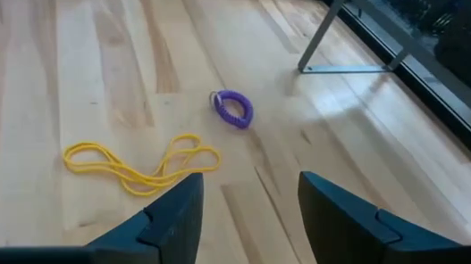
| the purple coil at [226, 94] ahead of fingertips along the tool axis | 248mm |
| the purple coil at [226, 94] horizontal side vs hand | left |
